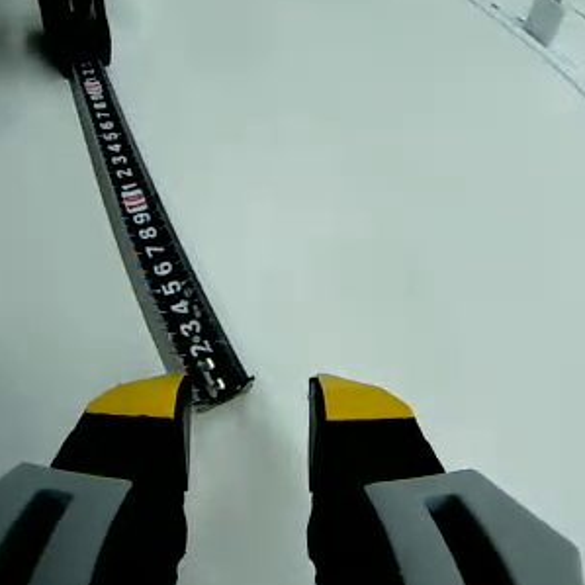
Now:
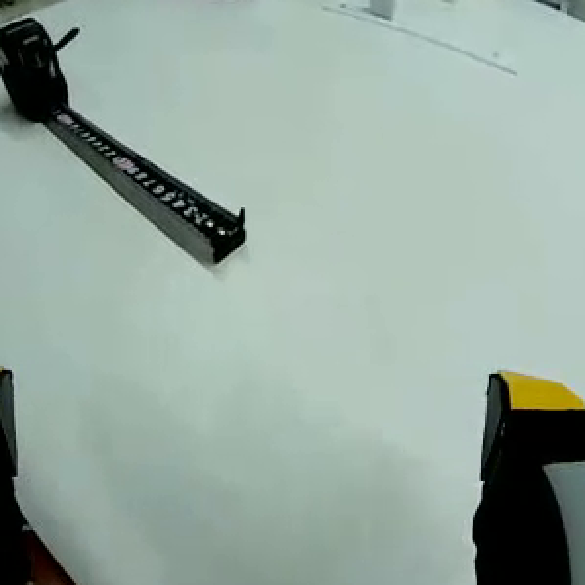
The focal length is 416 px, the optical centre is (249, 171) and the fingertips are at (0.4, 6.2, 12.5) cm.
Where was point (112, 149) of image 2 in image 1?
[124, 153]
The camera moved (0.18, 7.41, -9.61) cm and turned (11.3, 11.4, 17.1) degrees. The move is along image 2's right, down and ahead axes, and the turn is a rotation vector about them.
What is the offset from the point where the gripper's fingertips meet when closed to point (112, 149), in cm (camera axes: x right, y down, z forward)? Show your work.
In image 1: (124, 153)
Lens distortion: small
Without the rotation = (124, 153) rotated by (-11.3, -11.4, -17.1) degrees = (37, 292)
Disparity in y = 292 - 149 = 143 px
Pixels from centre = 292 - 171 = 121 px
Depth = (focal length * move down - pixels from centre * move ahead) / disparity = (416 * 7.41 - 121 * (-9.61)) / 143 = (3082.56 - (-1162.81)) / 143 = 4245.37 / 143 = 29.7 cm
Right of the camera: about -10.1 cm
Down from the camera: about -1.7 cm
Offset = (right, down, depth) - fingertips = (-10.1, -1.7, 29.7) - (0.4, 6.2, 12.5) = (-10.5, -7.9, 17.2) cm
If I closed now, would that point be between the fingertips? no
